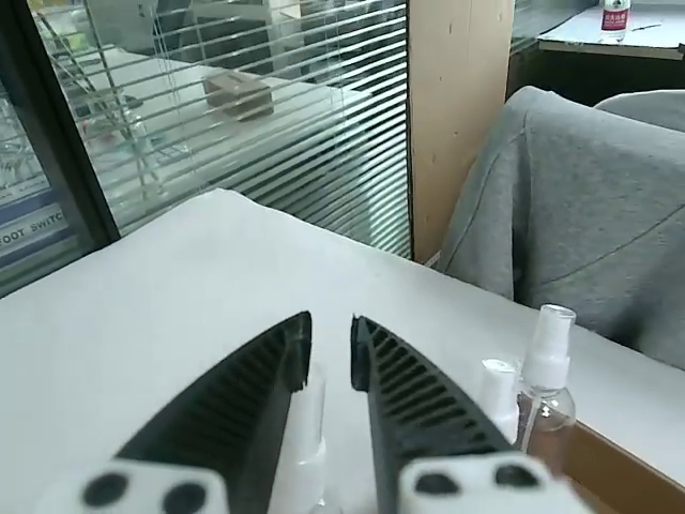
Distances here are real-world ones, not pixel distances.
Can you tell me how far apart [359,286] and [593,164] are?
0.846 feet

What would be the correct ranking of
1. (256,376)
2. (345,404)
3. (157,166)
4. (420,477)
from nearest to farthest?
(420,477), (256,376), (345,404), (157,166)

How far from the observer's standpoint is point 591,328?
495mm

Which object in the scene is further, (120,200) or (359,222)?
(359,222)

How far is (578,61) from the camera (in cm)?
164.6

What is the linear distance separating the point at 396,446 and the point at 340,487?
0.962 ft

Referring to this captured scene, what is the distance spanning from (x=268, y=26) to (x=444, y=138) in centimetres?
62.1

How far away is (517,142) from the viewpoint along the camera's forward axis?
46.3cm

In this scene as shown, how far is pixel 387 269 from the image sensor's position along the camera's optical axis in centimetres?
55.7

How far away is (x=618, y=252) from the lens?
452 millimetres

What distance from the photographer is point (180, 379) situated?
0.434 metres

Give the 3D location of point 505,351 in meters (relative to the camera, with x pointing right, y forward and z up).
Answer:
(0.144, 0.453, -0.089)

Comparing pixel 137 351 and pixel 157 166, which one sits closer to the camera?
pixel 137 351

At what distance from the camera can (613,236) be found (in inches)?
17.62

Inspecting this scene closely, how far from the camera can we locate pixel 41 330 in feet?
1.655

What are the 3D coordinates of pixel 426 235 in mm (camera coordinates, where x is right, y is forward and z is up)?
(228, 1464, 67)

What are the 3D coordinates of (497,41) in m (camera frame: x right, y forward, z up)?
(0.410, 1.367, 0.609)

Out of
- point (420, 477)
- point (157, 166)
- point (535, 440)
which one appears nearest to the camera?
point (420, 477)

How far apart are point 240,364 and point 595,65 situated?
6.078 ft

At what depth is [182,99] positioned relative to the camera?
0.810 metres

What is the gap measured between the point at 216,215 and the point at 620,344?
512 millimetres

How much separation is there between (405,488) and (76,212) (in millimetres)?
737

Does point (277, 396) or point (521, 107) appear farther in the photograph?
point (521, 107)
